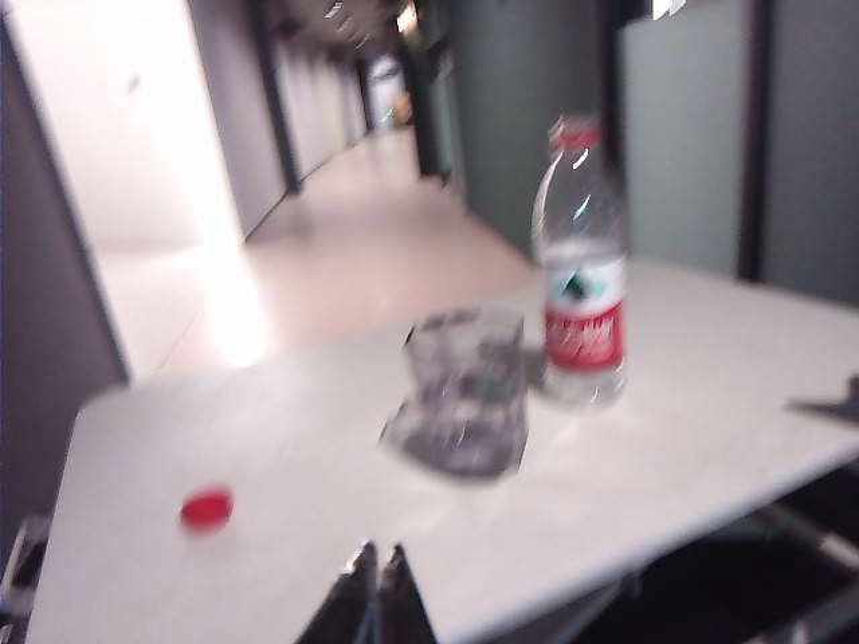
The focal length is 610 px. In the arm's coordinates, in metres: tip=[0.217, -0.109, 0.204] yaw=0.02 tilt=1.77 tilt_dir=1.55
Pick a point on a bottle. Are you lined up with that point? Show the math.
Bottle: pixel (580, 213)
Where the gripper would land if it went straight down: below the image
Gap right in the image: about 0.109 m
Gap up in the image: about 0.365 m
Image right, in the arm's axes = (cos(yaw), sin(yaw)) = (cos(0.02), sin(0.02)) = (1.000, 0.020)
Image up, in the arm's axes = (-sin(yaw), cos(yaw)) = (-0.020, 1.000)
Move = gap right * image right + gap up * image up = 0.109 * (1.000, 0.020) + 0.365 * (-0.020, 1.000) = (0.102, 0.367) m
Target = tip + move = (0.217, -0.109) + (0.102, 0.367) = (0.319, 0.258) m
Distance to move = sqrt(0.102^2 + 0.367^2) = 0.381 m
Lined up (within 0.02 m)? 0.381 >= 0.02, so no
